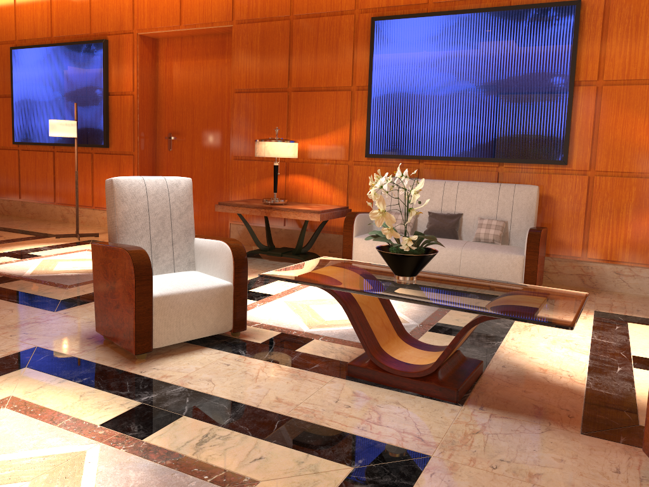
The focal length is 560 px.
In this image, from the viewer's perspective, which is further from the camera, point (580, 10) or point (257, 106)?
point (257, 106)

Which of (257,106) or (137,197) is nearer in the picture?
(137,197)

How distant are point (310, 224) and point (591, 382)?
3.91 metres

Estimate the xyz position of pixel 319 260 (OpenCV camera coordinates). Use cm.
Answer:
(-3, 24, 345)

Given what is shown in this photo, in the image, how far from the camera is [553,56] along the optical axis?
5103mm

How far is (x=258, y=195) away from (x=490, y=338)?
149 inches

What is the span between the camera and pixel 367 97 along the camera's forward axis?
6.00 m

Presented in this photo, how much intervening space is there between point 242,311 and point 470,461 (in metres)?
1.73

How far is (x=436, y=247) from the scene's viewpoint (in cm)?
506

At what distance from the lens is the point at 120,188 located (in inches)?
131

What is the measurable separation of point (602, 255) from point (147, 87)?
5.94 meters

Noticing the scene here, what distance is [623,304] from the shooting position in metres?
4.67

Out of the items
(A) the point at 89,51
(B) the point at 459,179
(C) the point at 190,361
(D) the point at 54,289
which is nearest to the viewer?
(C) the point at 190,361

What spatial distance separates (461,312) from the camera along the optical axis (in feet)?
13.8

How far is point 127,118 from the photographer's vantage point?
7590 millimetres

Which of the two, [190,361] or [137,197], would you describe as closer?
[190,361]

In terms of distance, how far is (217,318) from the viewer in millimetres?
3318

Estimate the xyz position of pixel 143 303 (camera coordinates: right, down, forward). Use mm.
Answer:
(-960, 437, 2979)

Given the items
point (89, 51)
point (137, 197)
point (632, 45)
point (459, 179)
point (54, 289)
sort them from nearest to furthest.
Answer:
1. point (137, 197)
2. point (54, 289)
3. point (632, 45)
4. point (459, 179)
5. point (89, 51)

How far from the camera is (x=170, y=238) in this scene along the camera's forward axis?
3510 millimetres

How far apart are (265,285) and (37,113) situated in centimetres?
551

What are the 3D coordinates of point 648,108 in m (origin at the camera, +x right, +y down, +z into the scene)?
(2.80, -0.97, 4.85)

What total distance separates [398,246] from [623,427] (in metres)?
1.32
